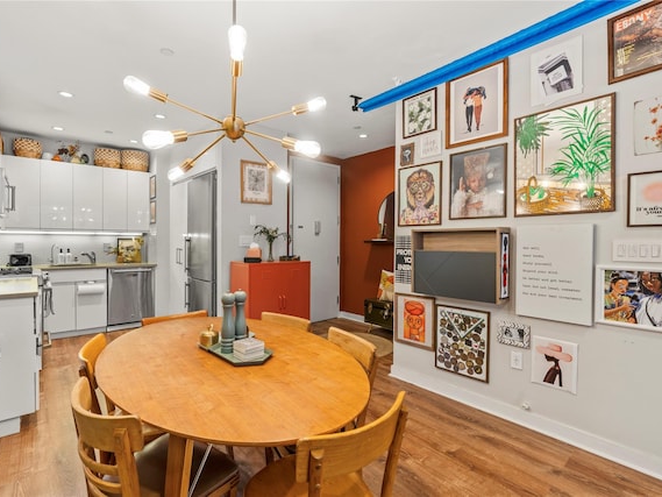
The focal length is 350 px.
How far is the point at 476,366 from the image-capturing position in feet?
9.20

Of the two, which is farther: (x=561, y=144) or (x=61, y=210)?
(x=61, y=210)

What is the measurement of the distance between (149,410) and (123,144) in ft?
17.1

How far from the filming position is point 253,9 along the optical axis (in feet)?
7.06

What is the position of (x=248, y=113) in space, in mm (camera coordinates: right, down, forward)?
(-920, -1492, 3867)

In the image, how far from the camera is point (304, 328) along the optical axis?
7.45 feet

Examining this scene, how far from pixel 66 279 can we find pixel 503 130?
204 inches

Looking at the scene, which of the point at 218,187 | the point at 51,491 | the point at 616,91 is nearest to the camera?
the point at 51,491

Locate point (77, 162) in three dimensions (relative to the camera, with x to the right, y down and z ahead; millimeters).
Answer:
(-3547, -1203, 4788)

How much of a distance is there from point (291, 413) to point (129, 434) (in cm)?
48

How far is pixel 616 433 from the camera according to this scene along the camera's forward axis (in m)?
2.17

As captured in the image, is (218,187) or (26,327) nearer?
(26,327)

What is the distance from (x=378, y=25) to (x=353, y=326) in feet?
13.0

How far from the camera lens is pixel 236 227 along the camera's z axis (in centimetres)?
421

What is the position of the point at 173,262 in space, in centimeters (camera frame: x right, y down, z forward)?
(-241, 21, 531)

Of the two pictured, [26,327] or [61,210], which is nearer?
[26,327]

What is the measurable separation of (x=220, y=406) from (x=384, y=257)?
165 inches

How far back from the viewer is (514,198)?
2.60 metres

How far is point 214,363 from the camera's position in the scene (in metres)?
1.56

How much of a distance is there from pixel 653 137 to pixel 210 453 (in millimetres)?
2761

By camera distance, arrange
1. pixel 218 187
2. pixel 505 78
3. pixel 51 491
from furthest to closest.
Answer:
pixel 218 187 → pixel 505 78 → pixel 51 491

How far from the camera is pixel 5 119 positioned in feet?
13.0

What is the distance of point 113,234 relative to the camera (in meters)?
5.33
